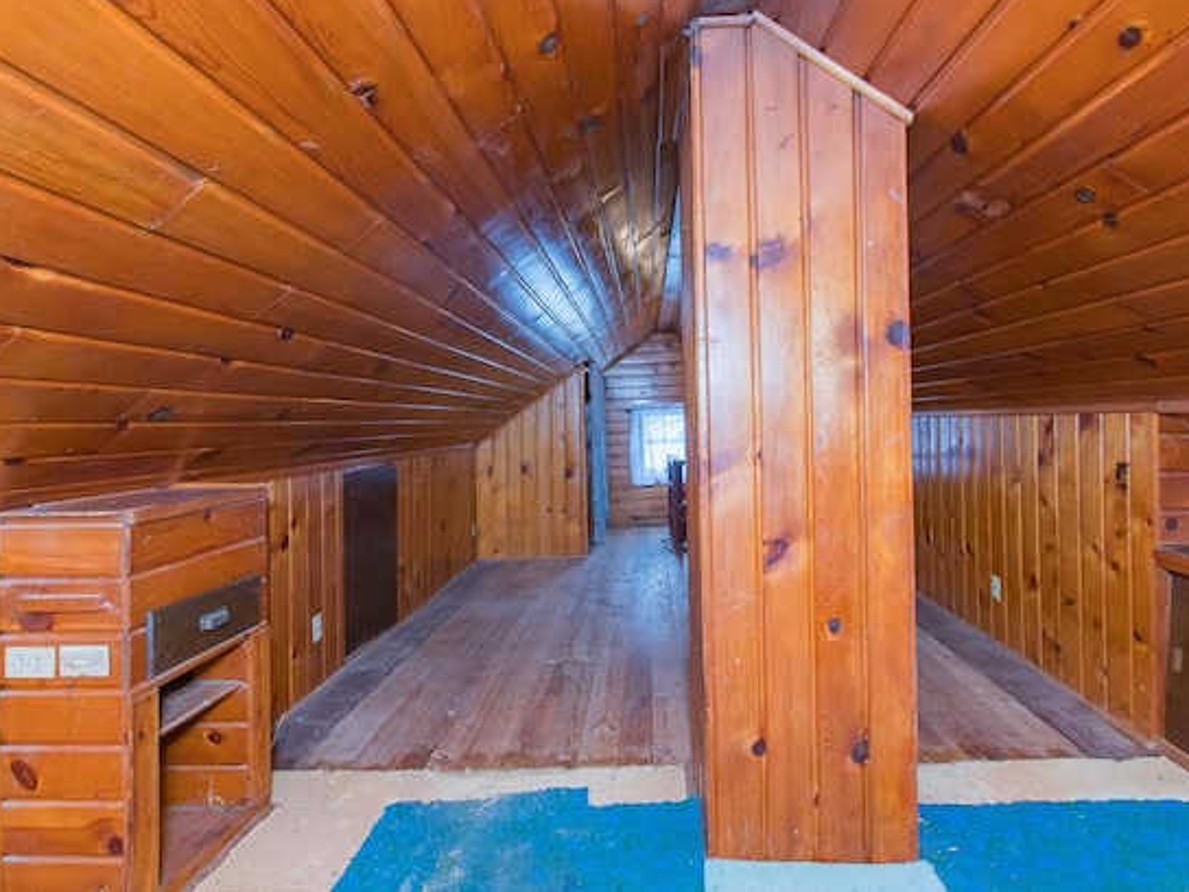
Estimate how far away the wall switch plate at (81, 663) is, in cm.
134.4
